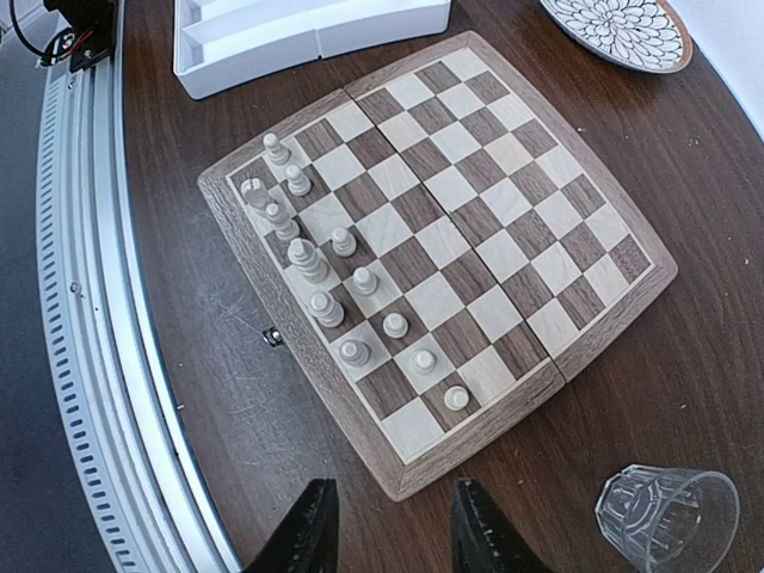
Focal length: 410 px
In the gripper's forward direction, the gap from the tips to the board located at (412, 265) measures 19 centimetres.
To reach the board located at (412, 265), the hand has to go right.
